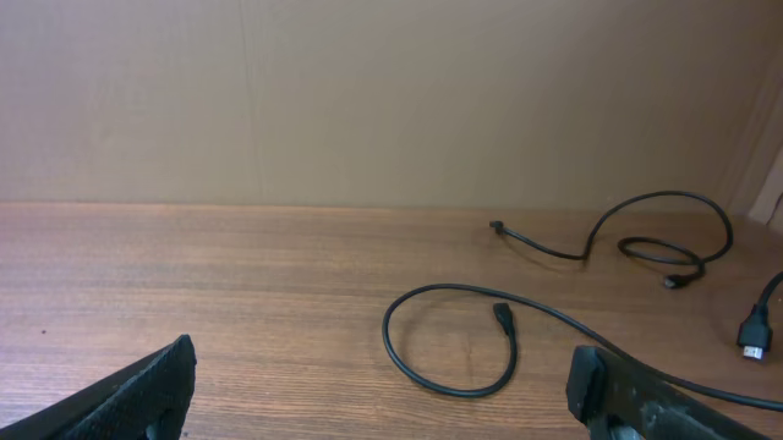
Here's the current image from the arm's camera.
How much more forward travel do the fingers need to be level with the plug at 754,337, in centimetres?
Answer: 20.9
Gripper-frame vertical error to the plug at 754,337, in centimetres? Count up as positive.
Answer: -17.4
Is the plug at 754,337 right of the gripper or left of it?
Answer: right
